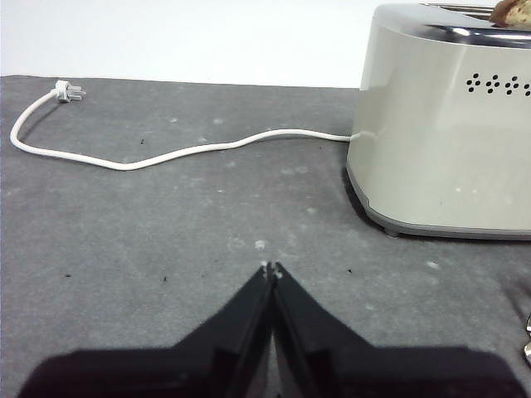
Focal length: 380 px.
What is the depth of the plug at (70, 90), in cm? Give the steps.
Physical size ≈ 3.9 cm
Opposite edges: (56, 90), (82, 90)
Size in the image = 82 − 56 = 26 px
Depth = focal length × physical size / size in the image = 380 × 3.9 / 26 = 57.0 cm
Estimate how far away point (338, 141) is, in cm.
52.6
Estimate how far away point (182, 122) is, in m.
0.551
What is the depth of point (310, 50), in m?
0.710
